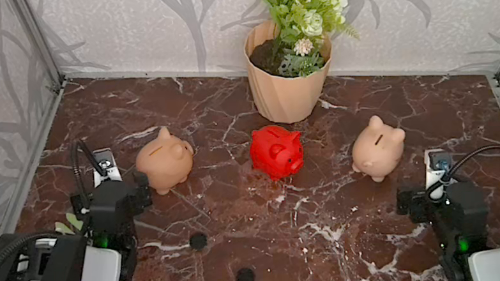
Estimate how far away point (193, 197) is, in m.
1.005
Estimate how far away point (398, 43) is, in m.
1.204
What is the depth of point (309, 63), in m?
1.001
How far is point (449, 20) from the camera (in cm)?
115.4
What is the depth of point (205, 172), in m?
1.047
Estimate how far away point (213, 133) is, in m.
1.117
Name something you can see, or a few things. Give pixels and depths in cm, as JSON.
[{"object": "middle black plug", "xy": [245, 276], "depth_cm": 89.9}, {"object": "red piggy bank", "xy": [275, 152], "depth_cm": 95.6}, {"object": "right beige piggy bank", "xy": [377, 148], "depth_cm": 97.4}, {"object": "beige flower pot", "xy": [288, 78], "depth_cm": 98.2}, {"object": "green white artificial plant", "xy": [301, 7], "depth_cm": 93.2}]
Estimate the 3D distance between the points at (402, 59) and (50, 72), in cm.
92.6
